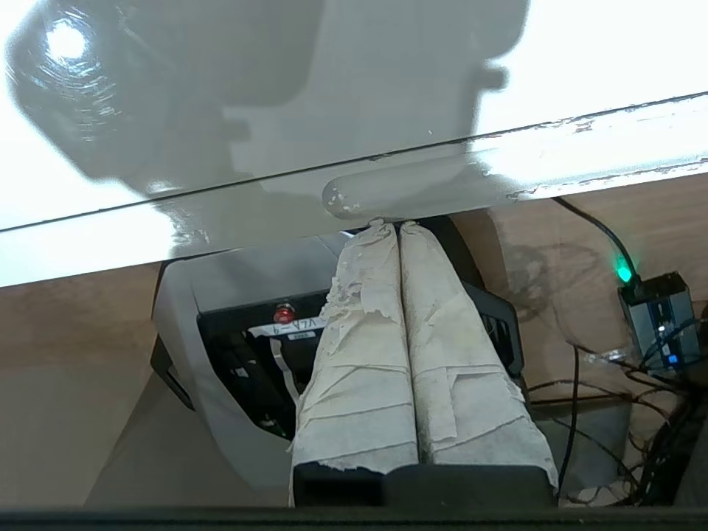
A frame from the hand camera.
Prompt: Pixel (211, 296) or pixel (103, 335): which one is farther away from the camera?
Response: Pixel (103, 335) lies farther out.

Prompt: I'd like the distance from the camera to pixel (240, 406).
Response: 82.4 centimetres or so.

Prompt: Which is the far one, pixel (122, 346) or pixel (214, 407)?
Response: Probably pixel (122, 346).

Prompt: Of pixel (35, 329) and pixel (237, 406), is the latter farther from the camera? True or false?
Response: False.

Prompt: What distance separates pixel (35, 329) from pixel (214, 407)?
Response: Around 59.8 centimetres, point to point.

